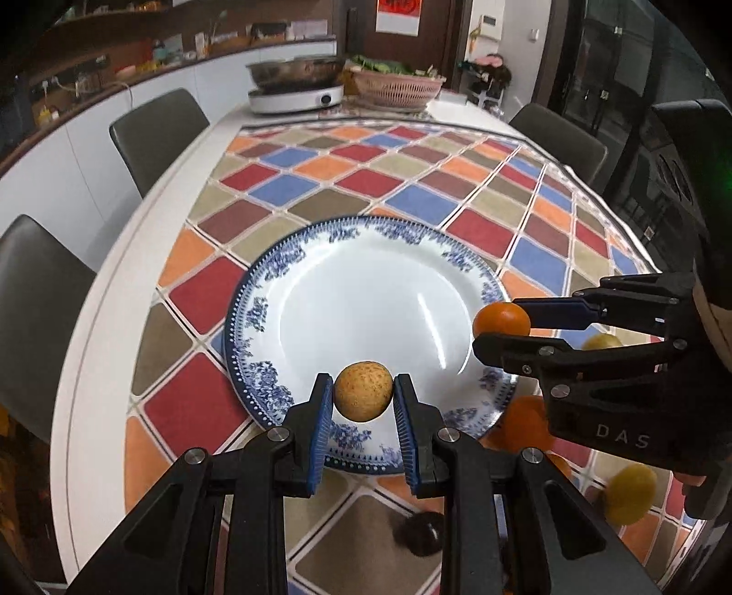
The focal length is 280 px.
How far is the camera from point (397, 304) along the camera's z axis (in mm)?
212

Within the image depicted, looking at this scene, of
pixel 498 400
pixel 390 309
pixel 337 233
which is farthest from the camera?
pixel 337 233

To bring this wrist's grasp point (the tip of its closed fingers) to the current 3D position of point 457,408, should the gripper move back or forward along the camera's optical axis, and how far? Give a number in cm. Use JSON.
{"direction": "forward", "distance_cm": 2.9}

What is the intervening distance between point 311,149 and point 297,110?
9.87 inches

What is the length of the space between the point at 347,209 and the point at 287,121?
0.40m

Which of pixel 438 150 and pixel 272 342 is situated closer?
pixel 272 342

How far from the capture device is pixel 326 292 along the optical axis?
0.705ft

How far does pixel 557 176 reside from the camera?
1.426 feet

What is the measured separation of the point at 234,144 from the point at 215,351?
436 mm

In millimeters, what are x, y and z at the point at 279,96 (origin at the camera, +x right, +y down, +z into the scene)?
(-187, -483, 476)

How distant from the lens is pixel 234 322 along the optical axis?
0.601 feet

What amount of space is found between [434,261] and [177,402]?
23.3 cm

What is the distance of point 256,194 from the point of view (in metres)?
0.31

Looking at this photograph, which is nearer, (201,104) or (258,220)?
(258,220)

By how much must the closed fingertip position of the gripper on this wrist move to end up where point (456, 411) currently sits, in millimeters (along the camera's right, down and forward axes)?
(58, 27, 28)

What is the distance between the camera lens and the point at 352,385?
0.11 m

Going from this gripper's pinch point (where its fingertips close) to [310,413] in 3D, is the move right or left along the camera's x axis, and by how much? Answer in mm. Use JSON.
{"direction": "left", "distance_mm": 17}

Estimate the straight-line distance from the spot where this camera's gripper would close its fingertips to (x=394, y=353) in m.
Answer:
0.06

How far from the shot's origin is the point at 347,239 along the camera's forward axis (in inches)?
9.65

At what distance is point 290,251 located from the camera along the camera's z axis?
229 mm

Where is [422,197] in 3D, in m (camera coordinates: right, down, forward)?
(0.072, -0.136, 0.312)

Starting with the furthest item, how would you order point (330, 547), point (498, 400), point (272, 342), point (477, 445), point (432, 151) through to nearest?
point (432, 151) → point (272, 342) → point (498, 400) → point (330, 547) → point (477, 445)

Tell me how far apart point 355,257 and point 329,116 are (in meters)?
0.49

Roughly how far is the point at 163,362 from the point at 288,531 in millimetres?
150

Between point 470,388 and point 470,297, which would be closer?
point 470,388

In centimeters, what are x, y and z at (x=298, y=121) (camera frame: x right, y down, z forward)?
(-13.9, -41.2, 49.7)

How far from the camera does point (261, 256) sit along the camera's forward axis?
0.22m
